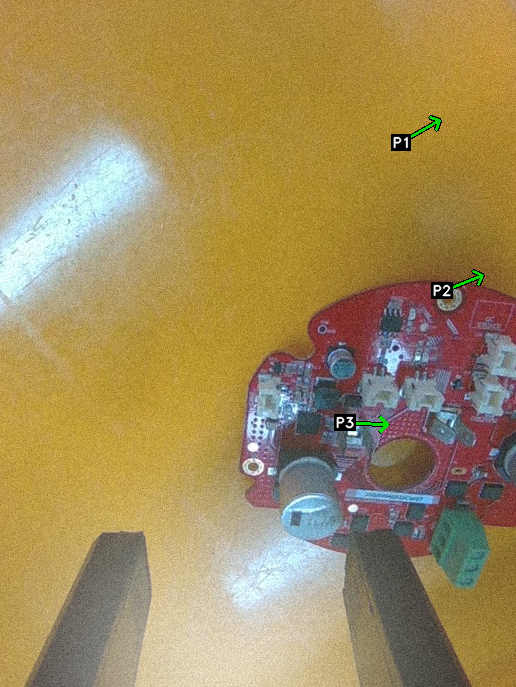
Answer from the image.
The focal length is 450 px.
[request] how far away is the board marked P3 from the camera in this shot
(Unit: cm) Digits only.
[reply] 12.2
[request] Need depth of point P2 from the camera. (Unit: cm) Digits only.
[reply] 12.1
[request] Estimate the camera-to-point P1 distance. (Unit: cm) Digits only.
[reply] 11.1
